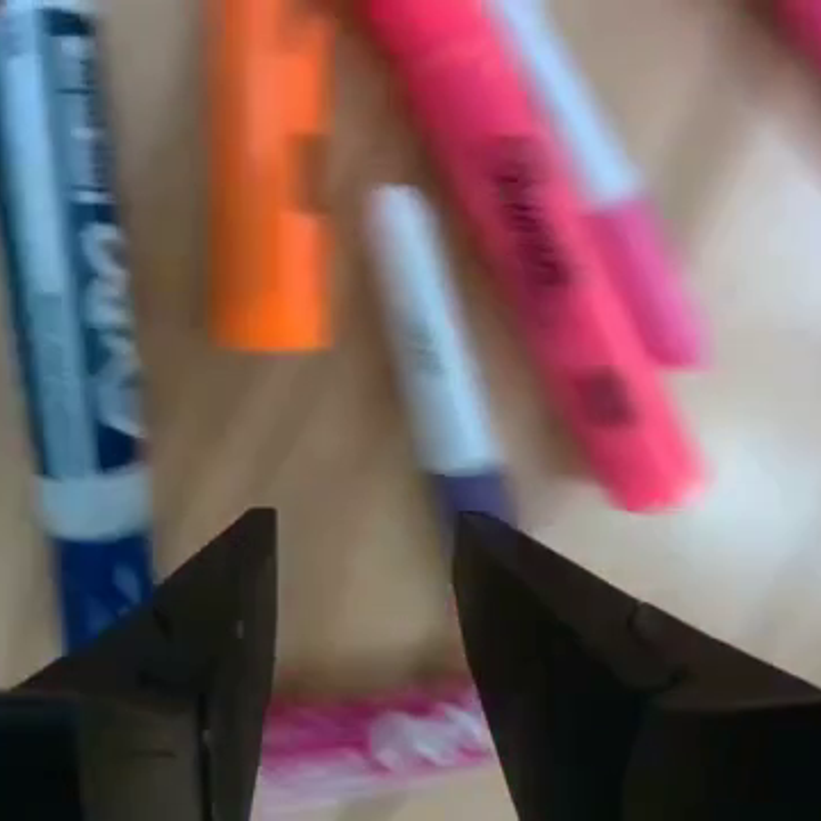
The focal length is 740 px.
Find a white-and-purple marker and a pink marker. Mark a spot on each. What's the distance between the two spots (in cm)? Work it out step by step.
White-and-purple marker: at (425, 368), depth: about 12.7 cm
Pink marker: at (368, 735), depth: about 13.3 cm
Difference across the image: about 6.6 cm
Depth difference = 13.3 - 12.7 = 0.6 cm
Straight-line distance = sqrt(difference across the image^2 + depth difference^2) = sqrt(6.6^2 + 0.6^2) = 6.6 cm
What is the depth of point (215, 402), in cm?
12.7
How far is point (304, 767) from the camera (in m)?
0.129
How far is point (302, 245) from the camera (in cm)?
10.8
